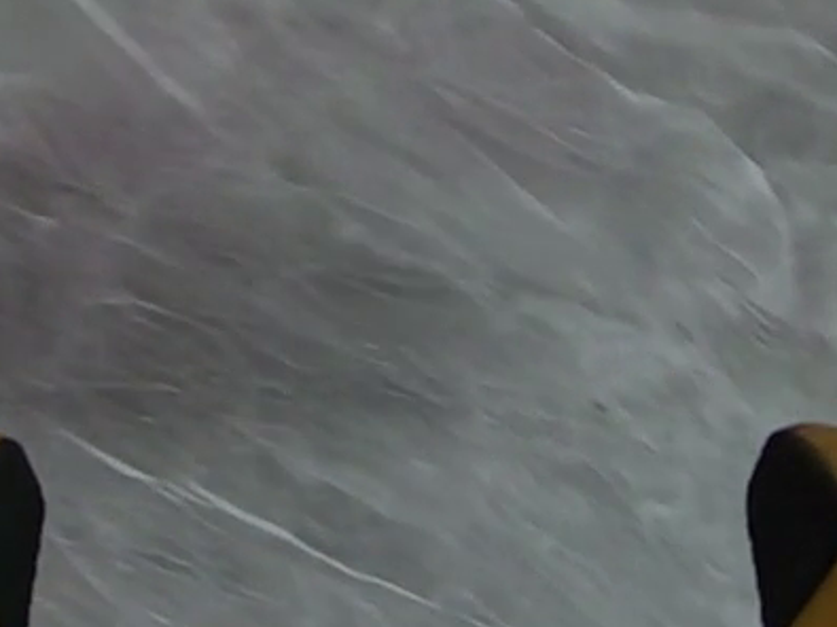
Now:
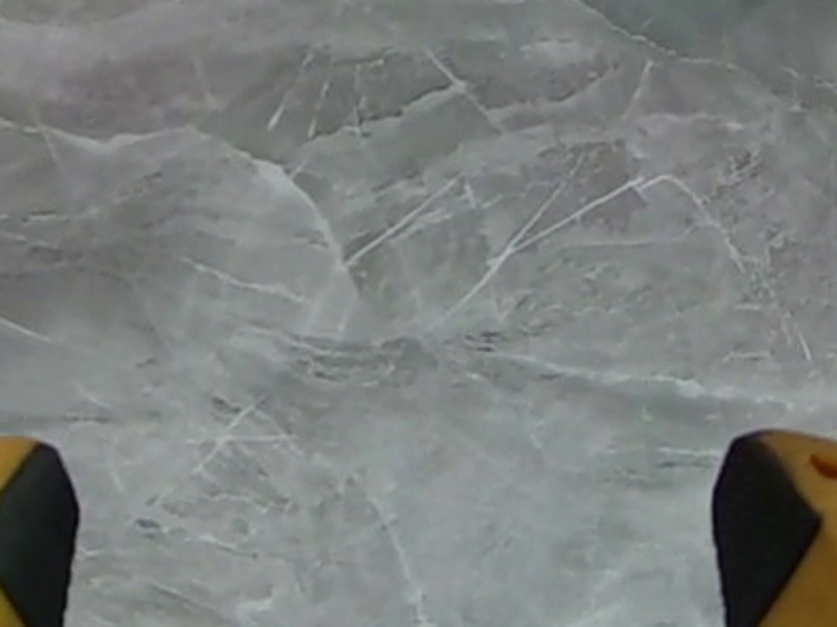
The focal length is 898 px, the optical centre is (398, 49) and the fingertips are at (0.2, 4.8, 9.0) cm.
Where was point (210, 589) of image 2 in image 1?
[630, 482]
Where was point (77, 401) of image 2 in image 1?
[574, 284]
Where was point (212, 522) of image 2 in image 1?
[649, 424]
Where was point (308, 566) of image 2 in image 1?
[707, 490]
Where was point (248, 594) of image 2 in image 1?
[657, 497]
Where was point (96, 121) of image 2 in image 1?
[632, 77]
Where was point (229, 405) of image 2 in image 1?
[688, 333]
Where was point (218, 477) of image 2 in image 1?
[665, 388]
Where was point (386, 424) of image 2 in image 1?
[793, 396]
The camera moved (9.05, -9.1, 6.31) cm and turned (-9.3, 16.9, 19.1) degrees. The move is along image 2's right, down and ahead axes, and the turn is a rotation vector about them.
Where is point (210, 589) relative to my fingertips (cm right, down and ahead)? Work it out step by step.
Same point in image 1: (630, 482)
Lens distortion: too large to triangulate
Depth by eye ~ 23.9 cm
Right of the camera ~ -5.9 cm
Down from the camera ~ 17.1 cm
From the fingertips = (right, down, depth) - fingertips = (-5.9, 17.1, 23.9) - (0.2, 4.8, 9.0) = (-6.1, 12.3, 14.9) cm
Would the fingertips close on that exact spot? no
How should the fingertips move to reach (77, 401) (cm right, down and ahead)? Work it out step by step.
Same point in image 1: (574, 284)
Lens distortion: too large to triangulate
Depth by eye ~ 26.0 cm
Right of the camera ~ -10.4 cm
Down from the camera ~ 11.4 cm
From the fingertips = (right, down, depth) - fingertips = (-10.4, 11.4, 26.0) - (0.2, 4.8, 9.0) = (-10.6, 6.6, 17.0) cm
Would the fingertips close on that exact spot? no
